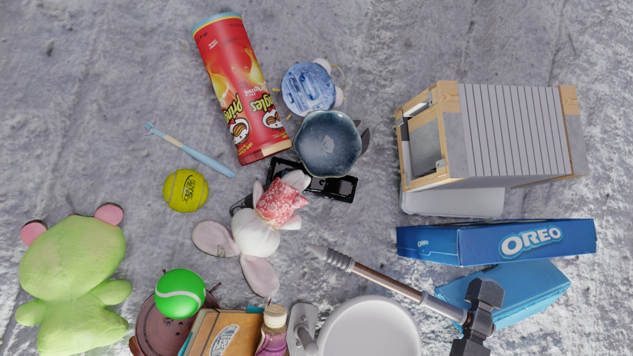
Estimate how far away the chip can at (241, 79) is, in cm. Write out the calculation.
Edges: (213, 15), (266, 157)
True span across the line of sight: about 23.1 cm
Span in the image = sqrt((266 - 213)^2 + (157 - 15)^2) = 152 px
Focal length: about 450 px
Distance = focal length * true span / span in the image = 450 * 23.1 / 152 = 68.4 cm
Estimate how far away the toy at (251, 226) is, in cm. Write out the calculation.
Edges: (310, 177), (240, 265)
True span across the line of sight: about 16.9 cm
Span in the image = sqrt((310 - 240)^2 + (265 - 177)^2) = 112 px
Distance = focal length * true span / span in the image = 450 * 16.9 / 112 = 67.9 cm
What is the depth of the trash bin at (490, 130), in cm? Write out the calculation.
Edges: (397, 137), (583, 129)
True span across the line of sight: about 30.2 cm
Span in the image = sqrt((583 - 397)^2 + (137 - 129)^2) = 186 px
Distance = focal length * true span / span in the image = 450 * 30.2 / 186 = 73.1 cm
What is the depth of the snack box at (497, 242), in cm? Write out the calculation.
Edges: (397, 249), (595, 233)
True span across the line of sight: about 32.2 cm
Span in the image = sqrt((595 - 397)^2 + (249 - 233)^2) = 199 px
Distance = focal length * true span / span in the image = 450 * 32.2 / 199 = 72.8 cm
